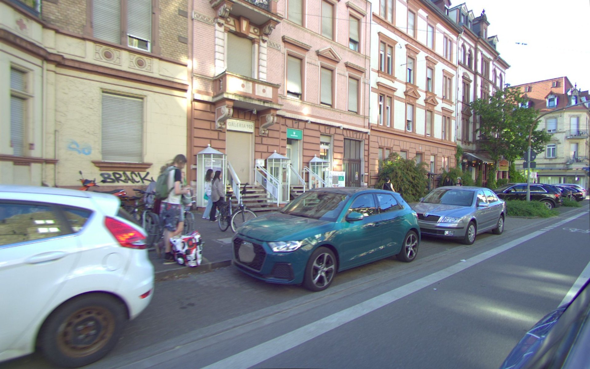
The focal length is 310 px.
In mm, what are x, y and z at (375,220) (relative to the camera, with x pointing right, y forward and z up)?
(1448, 5201, -657)

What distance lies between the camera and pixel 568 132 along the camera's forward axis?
4539 centimetres

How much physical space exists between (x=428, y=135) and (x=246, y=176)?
17.4 m

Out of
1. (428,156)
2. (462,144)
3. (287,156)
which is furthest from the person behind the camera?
(462,144)

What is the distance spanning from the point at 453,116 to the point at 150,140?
26770mm

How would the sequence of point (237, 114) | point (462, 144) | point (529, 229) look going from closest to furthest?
point (529, 229), point (237, 114), point (462, 144)

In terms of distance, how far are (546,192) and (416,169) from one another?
7.00m

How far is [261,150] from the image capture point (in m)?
14.2

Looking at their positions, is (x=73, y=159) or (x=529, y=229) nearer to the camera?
(x=73, y=159)

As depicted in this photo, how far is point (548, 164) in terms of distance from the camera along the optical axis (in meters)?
47.1

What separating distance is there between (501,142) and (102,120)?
33349mm

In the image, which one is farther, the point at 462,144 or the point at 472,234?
the point at 462,144

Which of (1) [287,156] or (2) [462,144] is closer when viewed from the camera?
(1) [287,156]

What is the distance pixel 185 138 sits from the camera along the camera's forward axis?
1185cm

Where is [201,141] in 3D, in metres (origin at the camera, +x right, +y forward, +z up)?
(-3.57, 12.19, 1.50)

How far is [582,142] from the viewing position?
1785 inches

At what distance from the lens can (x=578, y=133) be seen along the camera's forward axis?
44448 mm

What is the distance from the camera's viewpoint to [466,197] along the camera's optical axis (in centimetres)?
1024

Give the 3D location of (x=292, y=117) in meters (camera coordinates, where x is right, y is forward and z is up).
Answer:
(0.08, 15.56, 3.12)

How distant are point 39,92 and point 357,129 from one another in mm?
15266

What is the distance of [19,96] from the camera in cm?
835

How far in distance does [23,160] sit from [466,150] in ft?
107

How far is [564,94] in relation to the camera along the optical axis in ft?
152
